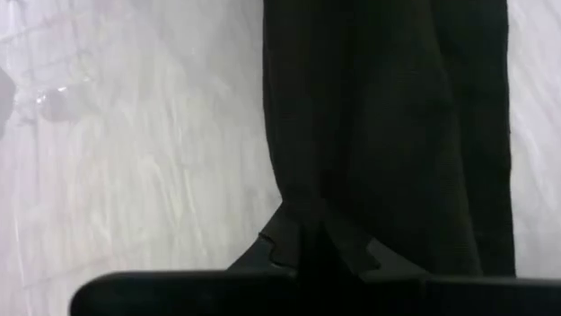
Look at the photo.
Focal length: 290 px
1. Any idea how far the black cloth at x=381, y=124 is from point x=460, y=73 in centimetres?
4.1 centimetres
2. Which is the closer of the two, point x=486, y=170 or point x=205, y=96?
Point x=486, y=170
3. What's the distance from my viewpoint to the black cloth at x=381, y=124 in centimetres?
12.1 centimetres
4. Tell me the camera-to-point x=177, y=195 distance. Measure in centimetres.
12.7 centimetres
